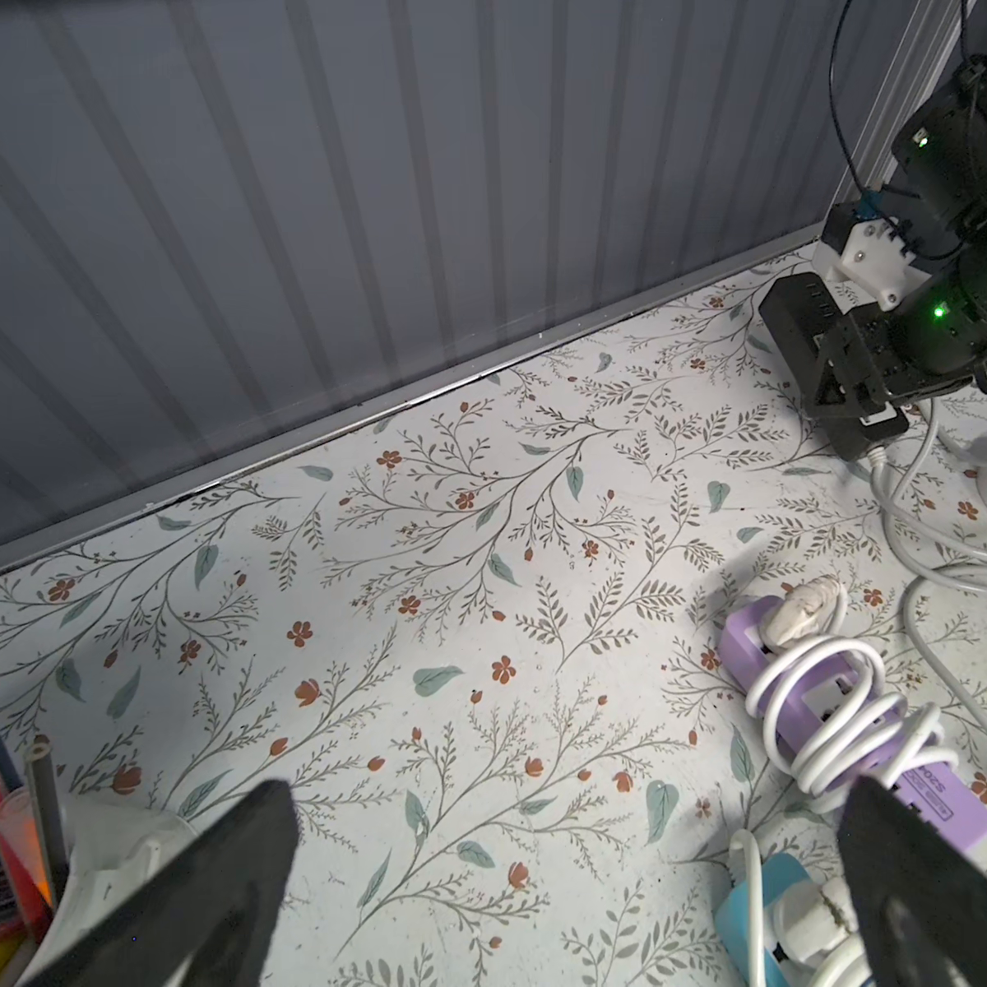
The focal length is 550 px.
Question: Which side edge, left or right, could the blue power strip at (x=765, y=908) reach only after the longer sideways trip?
Answer: Left

Question: Suppose the blue power strip at (x=765, y=908) gets nudged to the left in the picture; would it end up more centred?
Answer: Yes

